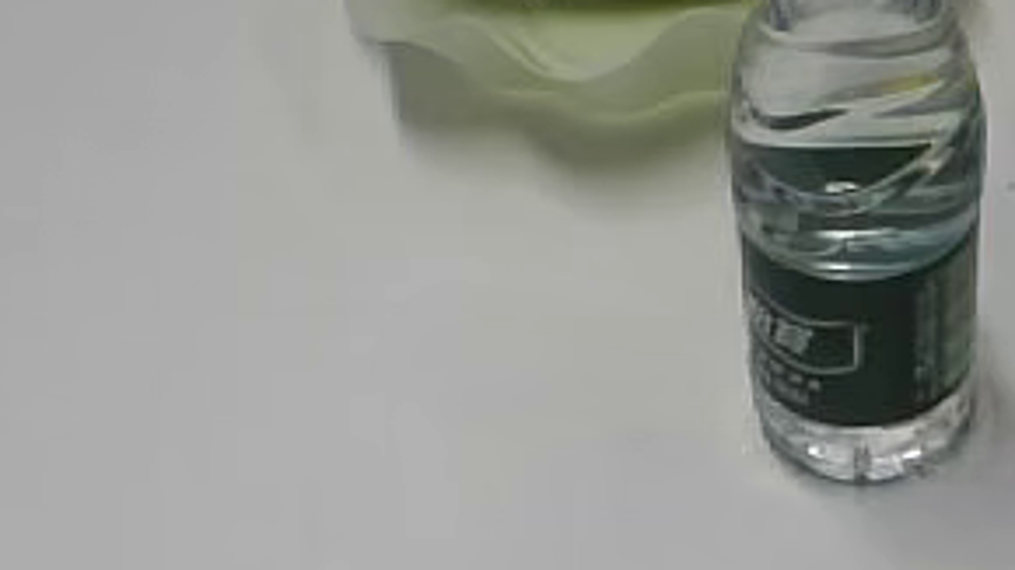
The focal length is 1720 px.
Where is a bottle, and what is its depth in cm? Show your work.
Pixel: (852, 127)
Opposite edges: (729, 145), (981, 145)
Size in pixels = 981 - 729 = 252 px
True size ≈ 5.4 cm
Depth = focal length × true size / size in pixels = 1720 × 5.4 / 252 = 36.9 cm
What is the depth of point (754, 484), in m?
0.44
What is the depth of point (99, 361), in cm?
49.8
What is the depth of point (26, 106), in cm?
58.5
